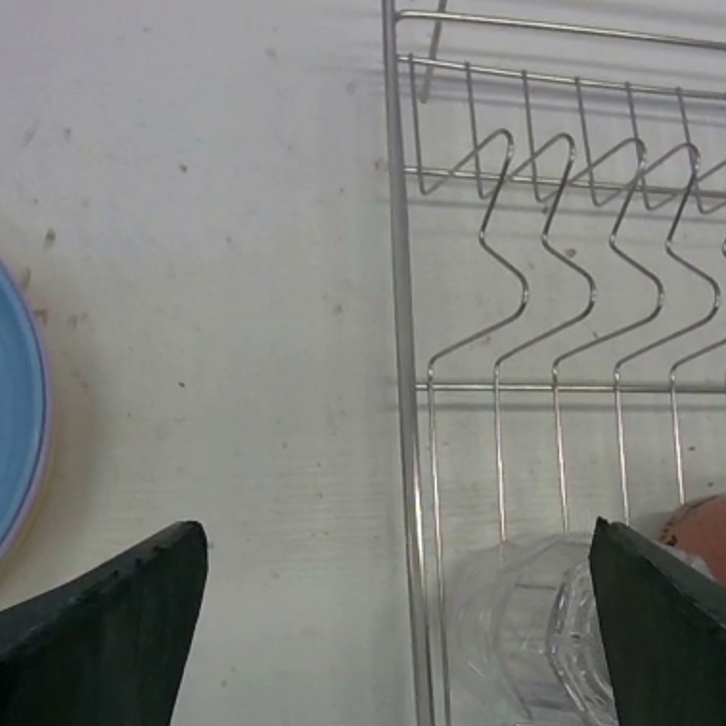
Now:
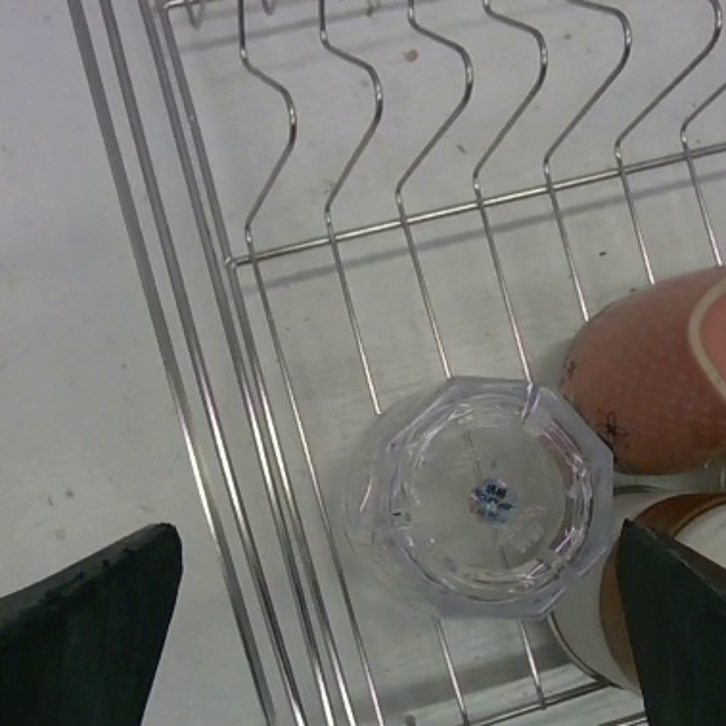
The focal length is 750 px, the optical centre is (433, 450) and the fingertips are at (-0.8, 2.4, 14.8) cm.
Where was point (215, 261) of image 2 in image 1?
[405, 378]
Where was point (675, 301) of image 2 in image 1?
out of view
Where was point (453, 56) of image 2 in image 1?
[649, 283]
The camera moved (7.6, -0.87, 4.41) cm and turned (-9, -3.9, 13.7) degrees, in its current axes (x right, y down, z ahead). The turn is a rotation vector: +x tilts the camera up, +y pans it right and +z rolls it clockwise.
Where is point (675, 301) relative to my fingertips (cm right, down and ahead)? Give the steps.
Same point in image 1: out of view, so can't triangulate
Estimated depth ≈ 21.4 cm
Right of the camera = (x − centre x) × depth / focal length = (675 − 433) × 21.4 / 750 = 6.9 cm
Down from the camera = (y − centre y) × depth / focal length = (301 − 450) × 21.4 / 750 = -4.3 cm
Offset = (right, down, depth) − fingertips = (6.9, -4.3, 21.4) − (-0.8, 2.4, 14.8) = (7.7, -6.7, 6.6) cm
Would the fingertips close on that exact spot? no
